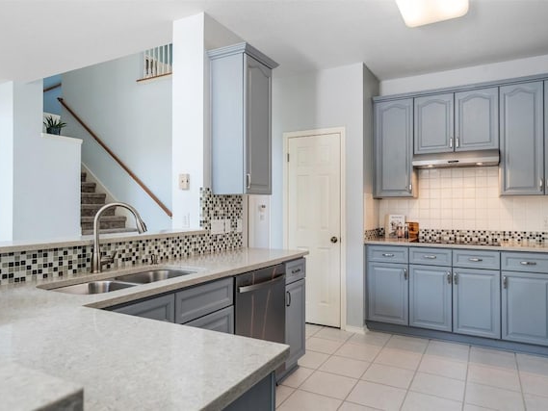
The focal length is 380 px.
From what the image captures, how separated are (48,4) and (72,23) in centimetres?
28

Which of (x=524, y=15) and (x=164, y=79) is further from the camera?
(x=164, y=79)

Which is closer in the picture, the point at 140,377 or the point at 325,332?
the point at 140,377

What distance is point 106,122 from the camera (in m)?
6.06

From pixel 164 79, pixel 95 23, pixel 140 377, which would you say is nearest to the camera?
pixel 140 377

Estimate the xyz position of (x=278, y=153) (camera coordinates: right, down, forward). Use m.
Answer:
(0.06, -0.60, 4.41)

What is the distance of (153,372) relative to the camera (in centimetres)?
84

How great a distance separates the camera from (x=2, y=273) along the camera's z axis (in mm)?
1766

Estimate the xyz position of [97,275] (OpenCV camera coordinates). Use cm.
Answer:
(-92, 37, 202)

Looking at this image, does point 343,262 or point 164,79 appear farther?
point 164,79

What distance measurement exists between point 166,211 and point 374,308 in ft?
10.2

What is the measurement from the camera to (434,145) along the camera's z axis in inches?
152

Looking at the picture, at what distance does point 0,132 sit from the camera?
15.4ft

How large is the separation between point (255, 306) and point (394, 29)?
2508mm

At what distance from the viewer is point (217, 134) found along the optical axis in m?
2.98

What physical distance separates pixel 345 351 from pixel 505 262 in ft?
5.29

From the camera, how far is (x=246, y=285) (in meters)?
2.33

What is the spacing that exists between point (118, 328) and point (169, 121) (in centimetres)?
467

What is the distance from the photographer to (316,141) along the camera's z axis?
4.17 m

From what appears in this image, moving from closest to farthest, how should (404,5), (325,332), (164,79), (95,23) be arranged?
1. (404,5)
2. (95,23)
3. (325,332)
4. (164,79)

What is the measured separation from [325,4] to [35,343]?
9.02ft

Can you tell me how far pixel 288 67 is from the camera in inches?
162

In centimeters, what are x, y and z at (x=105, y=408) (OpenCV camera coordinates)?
(-30, 36, 69)
